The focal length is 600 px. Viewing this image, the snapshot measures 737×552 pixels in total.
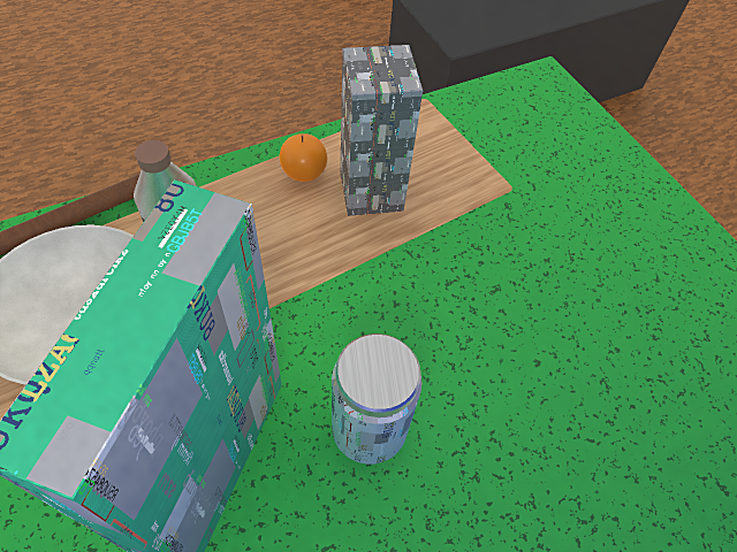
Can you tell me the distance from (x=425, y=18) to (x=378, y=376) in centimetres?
148.1

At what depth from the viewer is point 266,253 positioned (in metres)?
0.73

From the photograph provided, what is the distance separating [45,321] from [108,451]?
1.373 feet

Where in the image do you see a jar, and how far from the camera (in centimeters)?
(374, 397), 48.8 centimeters

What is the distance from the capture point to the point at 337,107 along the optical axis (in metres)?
2.06

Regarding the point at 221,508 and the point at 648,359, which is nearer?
the point at 221,508

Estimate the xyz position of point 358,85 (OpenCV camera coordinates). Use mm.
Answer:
(-10, -194, 614)

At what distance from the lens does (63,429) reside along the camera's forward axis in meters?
0.30

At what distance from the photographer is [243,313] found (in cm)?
44.4

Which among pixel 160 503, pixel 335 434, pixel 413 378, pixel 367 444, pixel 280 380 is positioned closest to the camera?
pixel 160 503

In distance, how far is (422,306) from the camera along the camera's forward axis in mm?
701

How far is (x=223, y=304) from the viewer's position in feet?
1.31

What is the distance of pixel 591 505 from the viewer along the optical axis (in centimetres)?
58.7

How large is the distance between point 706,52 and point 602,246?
6.736 feet

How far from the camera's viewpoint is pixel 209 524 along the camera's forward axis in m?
0.53

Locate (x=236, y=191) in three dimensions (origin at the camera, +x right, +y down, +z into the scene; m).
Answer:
(-0.171, -0.109, 0.781)

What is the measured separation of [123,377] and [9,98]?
6.835ft

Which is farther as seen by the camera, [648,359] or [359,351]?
[648,359]

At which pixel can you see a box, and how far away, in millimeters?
[378,127], 649 millimeters
